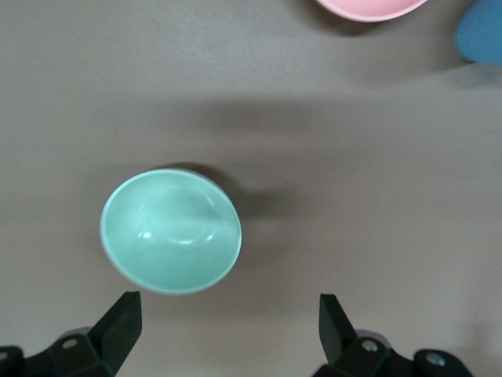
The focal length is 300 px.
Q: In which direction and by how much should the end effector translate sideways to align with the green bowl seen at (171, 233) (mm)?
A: left by 80 mm
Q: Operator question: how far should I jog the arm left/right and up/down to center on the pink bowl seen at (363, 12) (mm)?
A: right by 102 mm, up by 194 mm
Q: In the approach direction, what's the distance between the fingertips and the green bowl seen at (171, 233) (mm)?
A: about 179 mm
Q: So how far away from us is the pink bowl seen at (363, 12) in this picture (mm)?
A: about 247 mm
